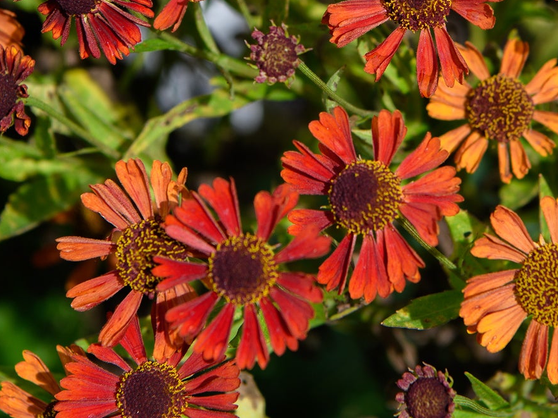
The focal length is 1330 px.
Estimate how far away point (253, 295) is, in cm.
31.0
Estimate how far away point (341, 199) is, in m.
0.32
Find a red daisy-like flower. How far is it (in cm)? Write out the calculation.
Location: (370, 200)
Edges: (341, 107), (394, 290)
Apparent size = √((394 - 341)² + (290 - 107)²) = 191 px
Actual size ≈ 4.6 cm
Depth = focal length · actual size / apparent size = 1330 · 4.6 / 191 = 32.0 cm
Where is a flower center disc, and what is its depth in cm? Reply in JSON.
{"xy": [557, 284], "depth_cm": 32.9}
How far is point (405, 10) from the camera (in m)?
0.33
